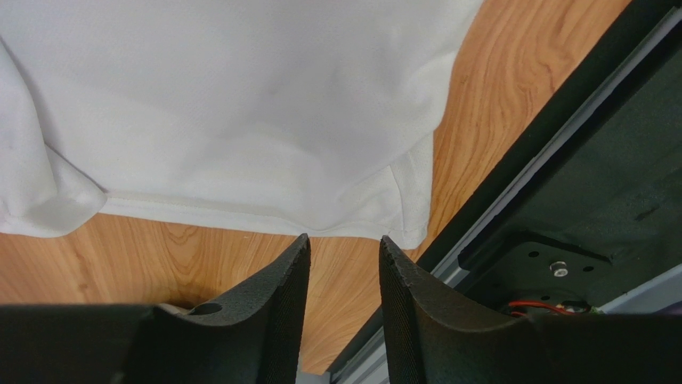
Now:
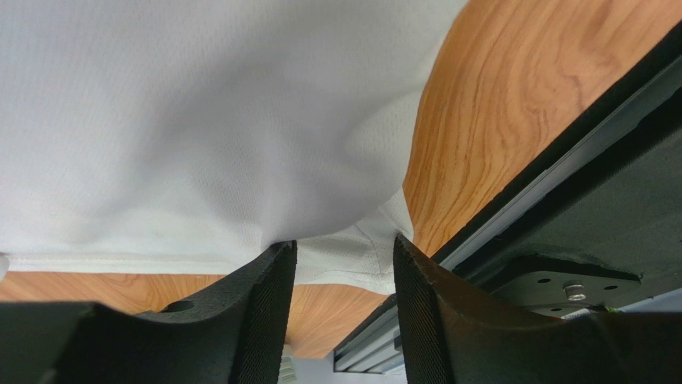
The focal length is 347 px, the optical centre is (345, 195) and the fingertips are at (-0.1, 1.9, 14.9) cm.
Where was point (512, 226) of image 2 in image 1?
[508, 205]
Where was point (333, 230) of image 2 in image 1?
[369, 183]
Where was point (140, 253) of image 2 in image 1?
[212, 200]
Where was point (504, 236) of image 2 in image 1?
[502, 214]
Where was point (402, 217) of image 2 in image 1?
[427, 177]
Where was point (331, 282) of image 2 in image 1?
[365, 236]
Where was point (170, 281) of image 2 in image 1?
[219, 240]
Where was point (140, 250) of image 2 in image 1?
[214, 197]
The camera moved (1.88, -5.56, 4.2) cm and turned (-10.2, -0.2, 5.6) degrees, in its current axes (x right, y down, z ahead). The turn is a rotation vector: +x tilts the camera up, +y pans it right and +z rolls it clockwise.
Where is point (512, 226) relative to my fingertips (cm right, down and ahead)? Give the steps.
Match in image 1: (508, 205)
Lens distortion: small
Corrected for the turn = (508, 205) rotated by (10.2, 0.2, -5.6) degrees = (509, 126)
Shift in y = 126 - 226 = -100 px
Pixels from centre = 126 - 195 = -69 px
Depth = (focal length · move down - pixels from centre · move ahead) / shift = (347 · (-5.56) - (-69) · 4.2) / (-100) = (-1929.32 - (-289.8)) / (-100) = -1639.52 / (-100) = 16.4 cm
Right of the camera = (x - centre x) · depth / focal length = (512 - 345) · 16.4 / 347 = 7.9 cm
Down from the camera = (y - centre y) · depth / focal length = (226 - 195) · 16.4 / 347 = 1.5 cm
From the fingertips = (right, down, depth) - fingertips = (7.9, 1.5, 16.4) - (-0.1, 1.9, 14.9) = (8.0, -0.4, 1.5) cm
Between the fingers? no
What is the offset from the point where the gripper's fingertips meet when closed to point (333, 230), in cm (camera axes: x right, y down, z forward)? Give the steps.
Match in image 1: (369, 183)
Lens distortion: small
Corrected for the turn = (369, 183) rotated by (10.2, 0.2, -5.6) degrees = (366, 118)
Shift in y = 118 - 230 = -112 px
Pixels from centre = 118 - 195 = -77 px
Depth = (focal length · move down - pixels from centre · move ahead) / shift = (347 · (-5.56) - (-77) · 4.2) / (-112) = (-1929.32 - (-323.4)) / (-112) = -1605.92 / (-112) = 14.3 cm
Right of the camera = (x - centre x) · depth / focal length = (333 - 345) · 14.3 / 347 = -0.5 cm
Down from the camera = (y - centre y) · depth / focal length = (230 - 195) · 14.3 / 347 = 1.4 cm
From the fingertips = (right, down, depth) - fingertips = (-0.5, 1.4, 14.3) - (-0.1, 1.9, 14.9) = (-0.4, -0.5, -0.6) cm
Between the fingers? yes
